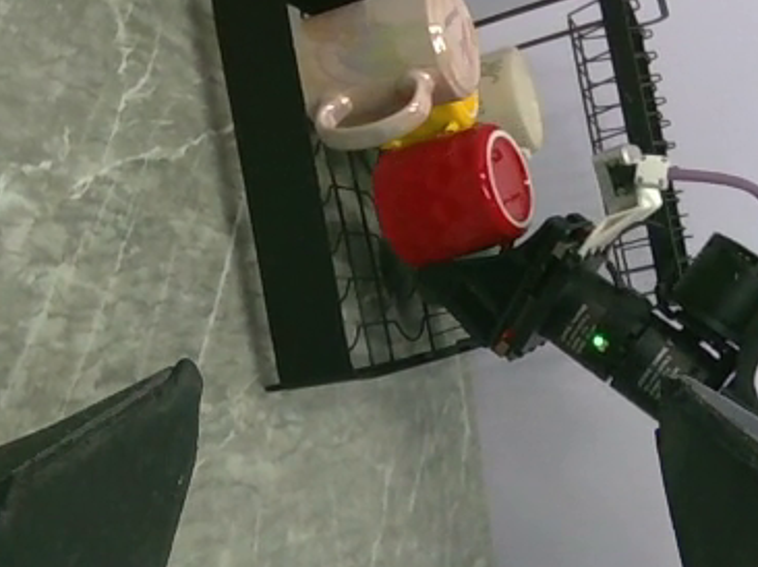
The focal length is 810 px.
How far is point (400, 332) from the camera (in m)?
0.67
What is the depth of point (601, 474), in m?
0.84
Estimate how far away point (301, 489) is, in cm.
52.4
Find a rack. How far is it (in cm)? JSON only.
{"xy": [334, 344], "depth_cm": 47.4}
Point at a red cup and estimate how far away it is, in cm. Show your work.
Pixel: (454, 195)
Edge pixels: (380, 216), (529, 174)
Size in the image = √((529 - 380)² + (216 - 174)²) = 155 px
Actual size ≈ 10.9 cm
Distance = focal length × actual size / size in the image = 810 × 10.9 / 155 = 57.0 cm
